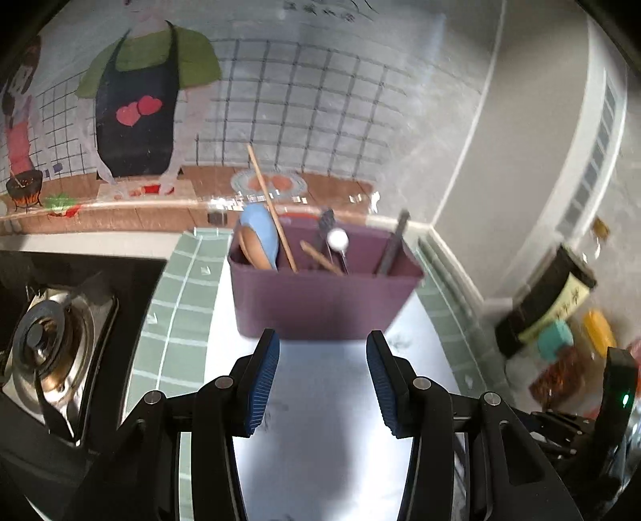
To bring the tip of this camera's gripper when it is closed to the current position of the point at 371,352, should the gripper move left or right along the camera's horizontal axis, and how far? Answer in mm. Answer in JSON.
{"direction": "right", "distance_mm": 24}

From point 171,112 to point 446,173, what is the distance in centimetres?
45.8

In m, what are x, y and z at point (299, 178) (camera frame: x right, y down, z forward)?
(-0.033, -0.141, 0.358)

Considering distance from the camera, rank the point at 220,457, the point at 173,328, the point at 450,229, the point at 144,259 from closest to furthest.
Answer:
the point at 220,457 < the point at 173,328 < the point at 144,259 < the point at 450,229

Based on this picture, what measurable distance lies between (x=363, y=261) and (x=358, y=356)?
0.114 meters

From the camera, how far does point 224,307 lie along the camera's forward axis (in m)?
0.284

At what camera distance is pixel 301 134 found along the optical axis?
12.18 inches

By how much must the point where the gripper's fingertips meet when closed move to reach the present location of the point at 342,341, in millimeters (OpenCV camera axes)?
(25, 48, 151)

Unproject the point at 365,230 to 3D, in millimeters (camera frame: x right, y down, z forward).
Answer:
(52, -48, 283)

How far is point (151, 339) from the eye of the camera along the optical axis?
0.717 feet

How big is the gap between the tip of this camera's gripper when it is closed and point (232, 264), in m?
0.104

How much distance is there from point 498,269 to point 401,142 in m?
0.241

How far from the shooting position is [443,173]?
37.5 cm

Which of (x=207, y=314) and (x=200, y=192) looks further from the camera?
(x=200, y=192)

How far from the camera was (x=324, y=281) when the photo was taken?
0.210 metres

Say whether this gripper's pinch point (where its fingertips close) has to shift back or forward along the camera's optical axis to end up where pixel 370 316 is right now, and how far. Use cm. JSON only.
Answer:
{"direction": "forward", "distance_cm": 12.4}

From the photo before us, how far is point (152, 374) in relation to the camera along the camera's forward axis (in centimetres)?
19.2

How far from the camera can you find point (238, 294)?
21.5 centimetres

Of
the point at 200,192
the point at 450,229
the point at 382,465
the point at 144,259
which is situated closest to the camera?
the point at 382,465

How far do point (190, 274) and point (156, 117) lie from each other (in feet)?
0.796

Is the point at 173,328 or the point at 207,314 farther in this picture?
the point at 207,314

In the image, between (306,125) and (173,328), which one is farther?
(306,125)

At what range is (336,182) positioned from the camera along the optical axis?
1.213ft

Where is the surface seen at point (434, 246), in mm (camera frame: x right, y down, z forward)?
(210, -45, 422)

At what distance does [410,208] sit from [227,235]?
32.5 cm

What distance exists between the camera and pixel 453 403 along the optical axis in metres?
0.067

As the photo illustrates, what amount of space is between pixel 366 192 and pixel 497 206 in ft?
0.703
